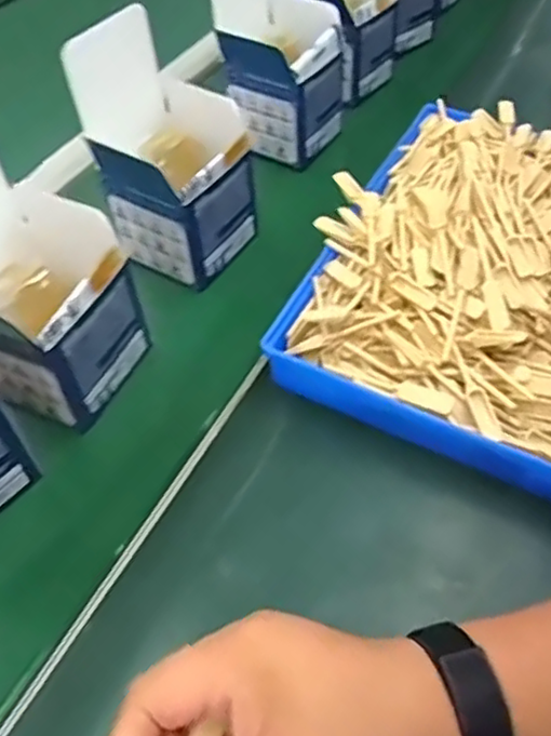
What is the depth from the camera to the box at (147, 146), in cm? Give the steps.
Edge pixels: (123, 8), (212, 280)
True span across the line of sight ≈ 21.2 cm
Span in the image = √((212 − 123)² + (280 − 8)²) = 286 px
Focal length ≈ 690 px
Depth = focal length × true span / span in the image = 690 × 21.2 / 286 = 51.1 cm
